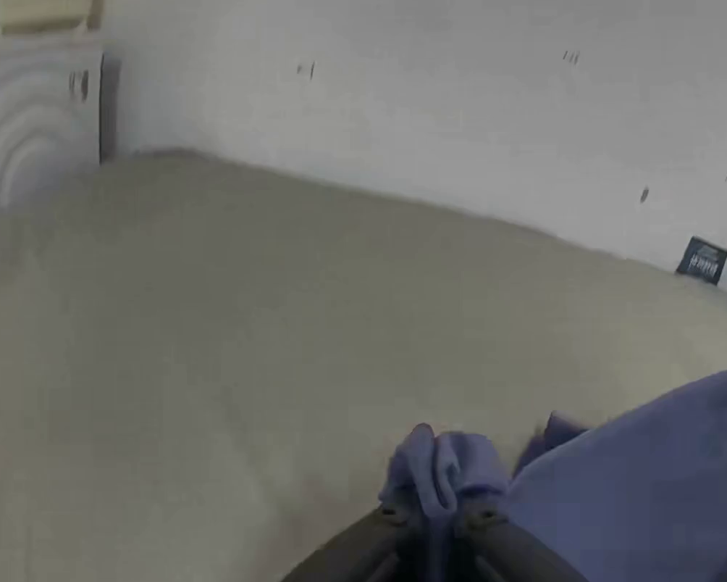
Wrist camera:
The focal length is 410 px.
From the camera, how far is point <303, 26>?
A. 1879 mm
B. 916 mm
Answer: B. 916 mm
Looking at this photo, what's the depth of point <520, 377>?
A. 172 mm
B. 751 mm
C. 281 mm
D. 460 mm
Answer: D. 460 mm
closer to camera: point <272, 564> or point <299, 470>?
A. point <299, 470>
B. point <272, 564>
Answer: B. point <272, 564>
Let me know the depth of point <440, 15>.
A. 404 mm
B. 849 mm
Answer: B. 849 mm
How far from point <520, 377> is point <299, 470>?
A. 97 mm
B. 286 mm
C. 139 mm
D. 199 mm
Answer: B. 286 mm
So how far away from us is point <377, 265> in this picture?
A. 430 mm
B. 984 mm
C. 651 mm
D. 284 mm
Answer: C. 651 mm
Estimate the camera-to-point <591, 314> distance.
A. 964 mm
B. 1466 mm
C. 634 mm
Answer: C. 634 mm
